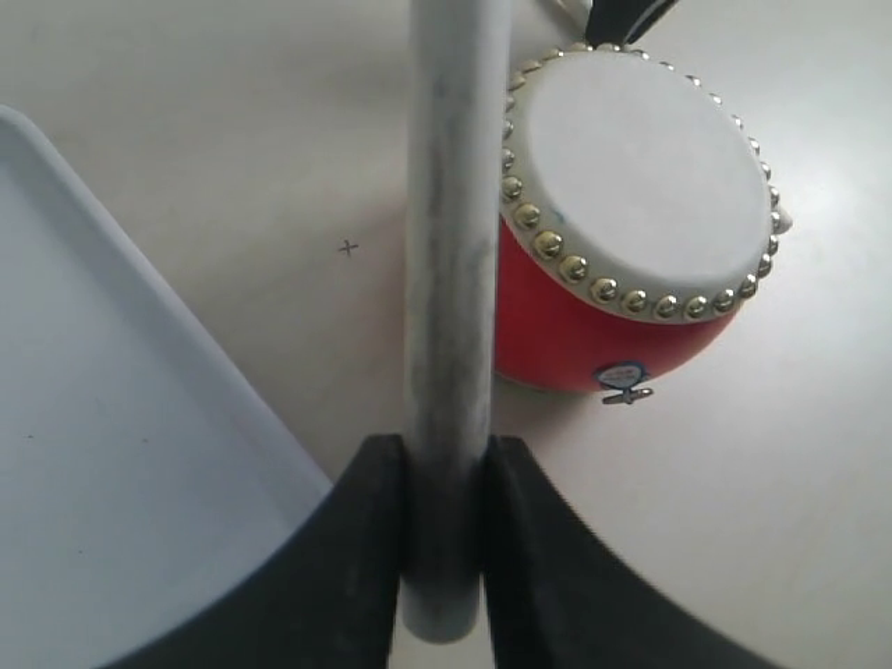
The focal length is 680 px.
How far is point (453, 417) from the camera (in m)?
0.103
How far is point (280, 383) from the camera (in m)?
0.288
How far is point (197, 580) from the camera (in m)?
0.248
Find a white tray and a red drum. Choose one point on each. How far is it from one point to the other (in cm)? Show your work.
White tray: at (113, 462), depth ~ 25.6 cm
Red drum: at (627, 183), depth ~ 24.8 cm
Difference in the image plane ~ 21.4 cm
Depth difference = 25.6 - 24.8 = 0.8 cm
Distance = sqrt(difference in the image plane**2 + depth difference**2) = sqrt(21.4**2 + 0.8**2) = 21.4 cm
